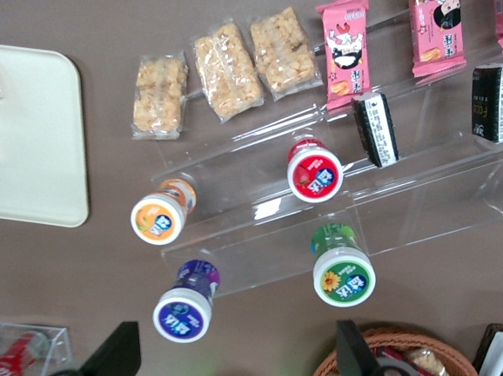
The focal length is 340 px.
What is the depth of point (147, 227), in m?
0.359
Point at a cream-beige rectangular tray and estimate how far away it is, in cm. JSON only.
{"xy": [35, 184], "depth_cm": 53.3}
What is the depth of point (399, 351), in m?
0.575
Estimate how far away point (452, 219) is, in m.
0.510
